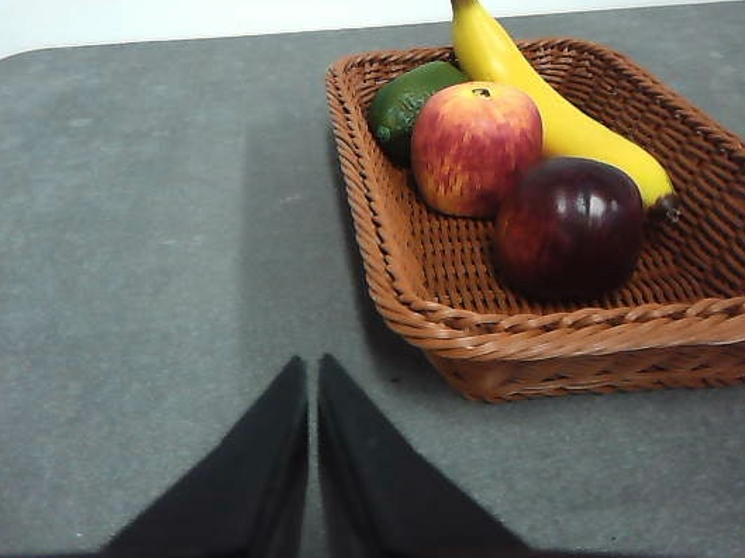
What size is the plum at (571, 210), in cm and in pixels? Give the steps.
Real span ≈ 6.3 cm
Endpoints: (562, 300), (577, 158)
Apparent span = √((577 − 562)² + (300 − 158)²) = 143 px
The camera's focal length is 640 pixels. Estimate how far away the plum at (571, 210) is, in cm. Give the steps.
Depth = focal length × real span / apparent span = 640 × 6.3 / 143 = 28.2 cm
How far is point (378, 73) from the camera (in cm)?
44.2
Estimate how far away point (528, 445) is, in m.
0.244
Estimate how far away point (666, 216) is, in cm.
30.8
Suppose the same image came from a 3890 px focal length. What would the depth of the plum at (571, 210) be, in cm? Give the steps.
Depth = focal length × real span / apparent span = 3890 × 6.3 / 143 = 171.4 cm
